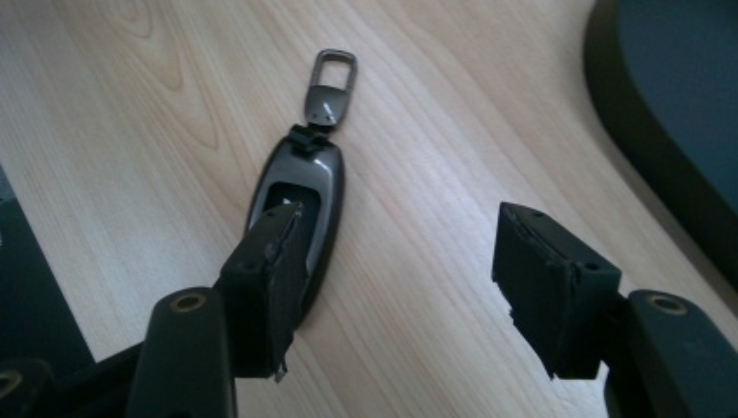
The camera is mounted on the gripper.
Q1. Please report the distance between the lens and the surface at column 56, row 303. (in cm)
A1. I'd estimate 18.4 cm.

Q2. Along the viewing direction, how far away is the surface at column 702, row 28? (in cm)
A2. 19.0 cm.

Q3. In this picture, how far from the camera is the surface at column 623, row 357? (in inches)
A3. Estimated at 2.5 in.

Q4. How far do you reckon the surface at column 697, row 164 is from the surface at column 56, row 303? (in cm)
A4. 29.5 cm

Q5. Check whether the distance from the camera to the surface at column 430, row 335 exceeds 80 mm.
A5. yep

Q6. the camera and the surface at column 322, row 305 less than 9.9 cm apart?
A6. nope

